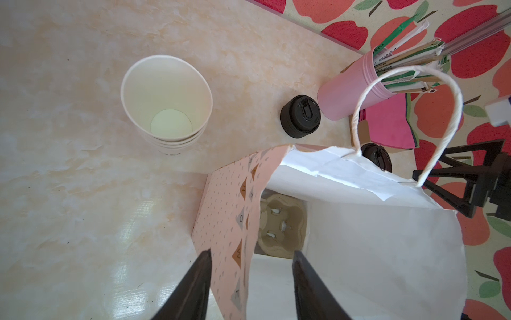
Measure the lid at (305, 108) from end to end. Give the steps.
Physical span ≈ 7.8 cm
Opposite edges: (305, 95), (305, 132)
Span in pixels = 132 - 95 = 37 px
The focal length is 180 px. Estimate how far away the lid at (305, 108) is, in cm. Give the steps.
Distance from the camera = focal length · physical span / span in pixels = 180 · 7.8 / 37 = 37.9 cm
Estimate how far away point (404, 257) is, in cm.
20.2
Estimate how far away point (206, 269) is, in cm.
8.4
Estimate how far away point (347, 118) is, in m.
0.541
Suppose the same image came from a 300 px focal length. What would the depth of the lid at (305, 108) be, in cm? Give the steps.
Distance from the camera = focal length · physical span / span in pixels = 300 · 7.8 / 37 = 63.2 cm
